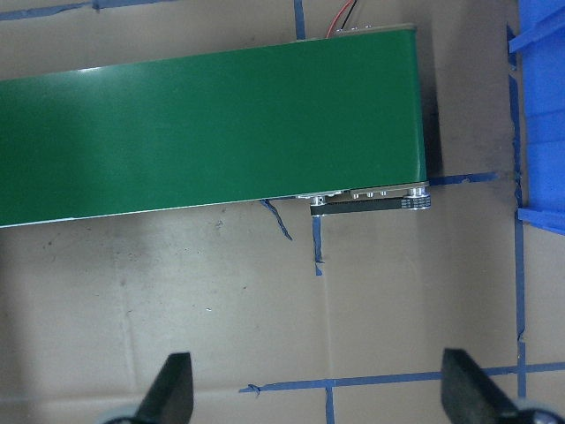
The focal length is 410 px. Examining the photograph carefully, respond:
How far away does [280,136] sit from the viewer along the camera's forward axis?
413 millimetres

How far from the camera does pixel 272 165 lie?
0.42m

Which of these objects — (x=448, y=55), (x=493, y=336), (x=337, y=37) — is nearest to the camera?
(x=337, y=37)

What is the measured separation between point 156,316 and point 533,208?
0.47 m

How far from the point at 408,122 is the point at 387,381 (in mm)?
317

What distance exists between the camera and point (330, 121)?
41.0cm

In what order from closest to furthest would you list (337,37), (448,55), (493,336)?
(337,37) < (448,55) < (493,336)

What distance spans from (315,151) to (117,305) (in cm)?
31.3

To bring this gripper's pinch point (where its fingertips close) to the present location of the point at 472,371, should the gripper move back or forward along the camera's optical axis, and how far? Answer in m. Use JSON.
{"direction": "back", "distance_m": 0.034}

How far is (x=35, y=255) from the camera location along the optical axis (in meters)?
0.51

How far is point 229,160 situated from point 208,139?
0.03m

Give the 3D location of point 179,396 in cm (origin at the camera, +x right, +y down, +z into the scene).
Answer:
(-3.3, 5.8, 13.0)

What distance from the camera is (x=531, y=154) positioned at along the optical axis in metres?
0.47

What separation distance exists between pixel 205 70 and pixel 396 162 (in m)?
0.21

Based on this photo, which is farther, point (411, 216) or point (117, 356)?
point (117, 356)

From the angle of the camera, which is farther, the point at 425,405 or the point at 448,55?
the point at 425,405

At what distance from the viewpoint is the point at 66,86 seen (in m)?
0.42

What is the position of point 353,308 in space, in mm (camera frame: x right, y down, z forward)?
(85, 118, 503)

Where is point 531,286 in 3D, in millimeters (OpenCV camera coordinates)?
(298, 90, 493)

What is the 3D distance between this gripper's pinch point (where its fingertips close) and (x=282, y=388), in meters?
0.39

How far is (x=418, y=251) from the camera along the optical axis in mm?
492

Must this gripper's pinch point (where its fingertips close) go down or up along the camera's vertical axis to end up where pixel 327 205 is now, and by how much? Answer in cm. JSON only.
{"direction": "up", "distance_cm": 6.5}

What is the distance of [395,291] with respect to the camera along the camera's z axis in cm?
49.9

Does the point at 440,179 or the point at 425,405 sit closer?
the point at 440,179

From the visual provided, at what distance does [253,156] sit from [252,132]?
0.03 m

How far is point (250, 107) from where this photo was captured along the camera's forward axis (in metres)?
0.41

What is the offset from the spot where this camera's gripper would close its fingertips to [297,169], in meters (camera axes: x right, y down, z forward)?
(0.002, -0.101, 0.255)
